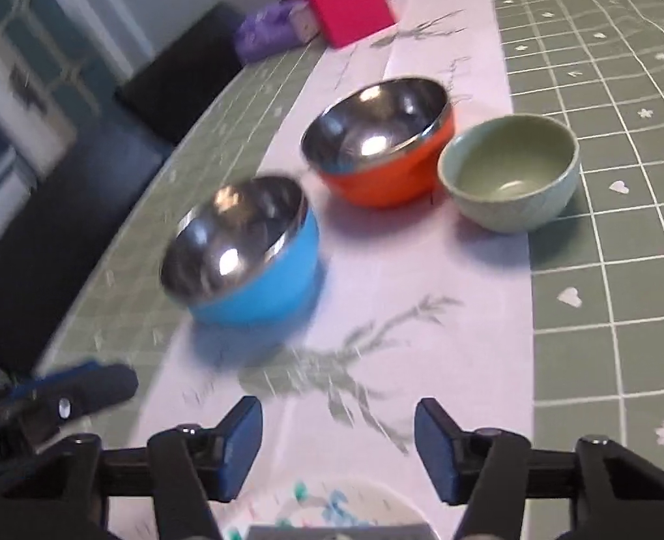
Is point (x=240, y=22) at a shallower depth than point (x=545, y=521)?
no
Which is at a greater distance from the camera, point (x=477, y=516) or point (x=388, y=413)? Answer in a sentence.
My answer is point (x=388, y=413).
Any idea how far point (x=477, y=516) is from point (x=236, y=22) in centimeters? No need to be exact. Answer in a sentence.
That's roughly 112 centimetres.
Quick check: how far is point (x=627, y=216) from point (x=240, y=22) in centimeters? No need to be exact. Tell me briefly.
Roughly 96 centimetres in a straight line.
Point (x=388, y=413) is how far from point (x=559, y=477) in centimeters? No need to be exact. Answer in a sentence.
My estimate is 21 centimetres.
